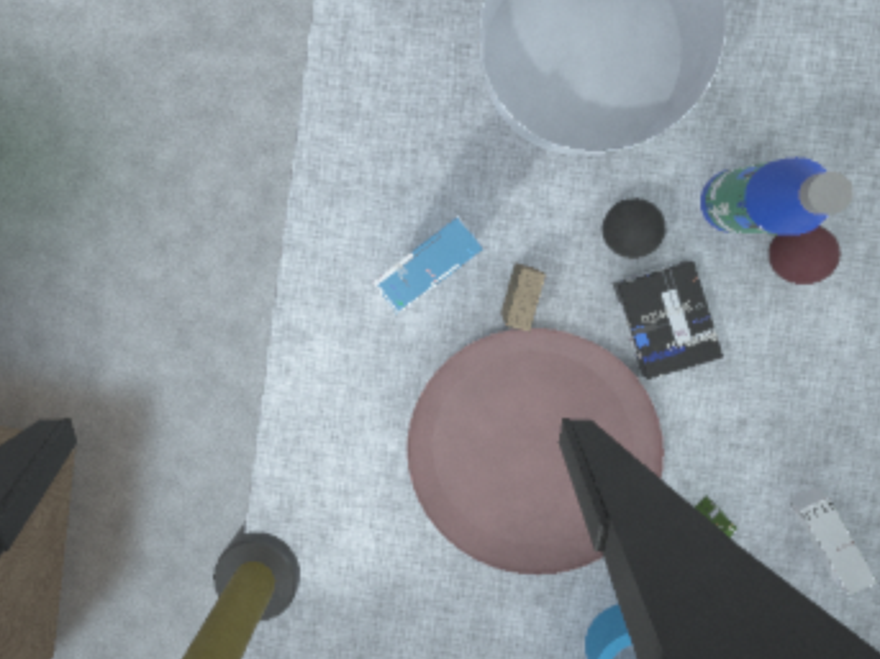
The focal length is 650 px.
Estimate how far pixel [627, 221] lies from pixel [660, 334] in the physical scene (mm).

118 mm

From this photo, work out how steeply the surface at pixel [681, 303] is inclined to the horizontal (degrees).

0°

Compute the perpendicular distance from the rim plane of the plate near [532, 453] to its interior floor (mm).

14 mm

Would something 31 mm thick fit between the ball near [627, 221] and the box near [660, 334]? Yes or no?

no

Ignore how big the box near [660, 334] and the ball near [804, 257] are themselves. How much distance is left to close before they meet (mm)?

64 mm

